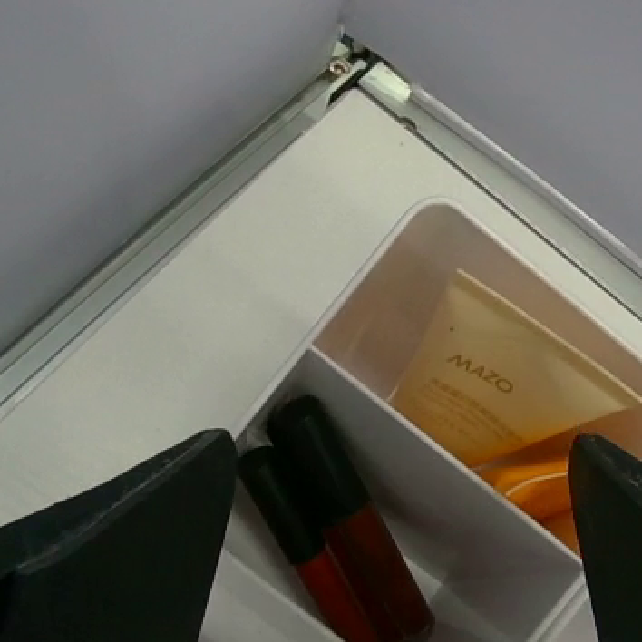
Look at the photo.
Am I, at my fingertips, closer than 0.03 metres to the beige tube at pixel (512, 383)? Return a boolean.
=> false
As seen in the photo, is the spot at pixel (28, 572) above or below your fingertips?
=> below
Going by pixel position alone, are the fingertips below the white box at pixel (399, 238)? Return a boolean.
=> true
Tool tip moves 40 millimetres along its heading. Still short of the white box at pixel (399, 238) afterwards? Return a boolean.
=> true
